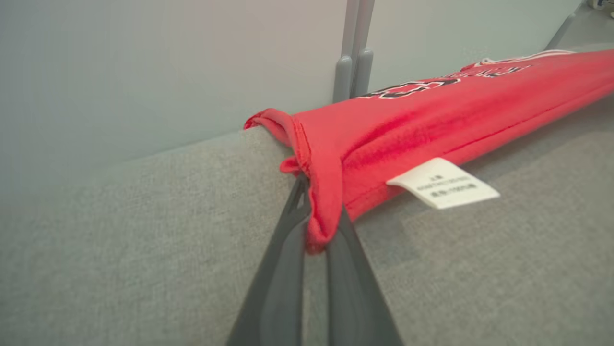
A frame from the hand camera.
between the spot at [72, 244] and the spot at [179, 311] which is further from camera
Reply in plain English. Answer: The spot at [72, 244], I'd say.
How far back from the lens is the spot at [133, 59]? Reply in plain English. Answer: Maybe 35.3 cm.
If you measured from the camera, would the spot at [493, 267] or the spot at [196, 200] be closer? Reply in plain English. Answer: The spot at [493, 267].
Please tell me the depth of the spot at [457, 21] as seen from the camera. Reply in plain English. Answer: Roughly 54.8 cm from the viewpoint.
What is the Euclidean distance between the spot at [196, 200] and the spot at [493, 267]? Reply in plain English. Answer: 18.1 cm
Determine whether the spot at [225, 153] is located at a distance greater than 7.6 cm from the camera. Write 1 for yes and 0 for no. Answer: 1
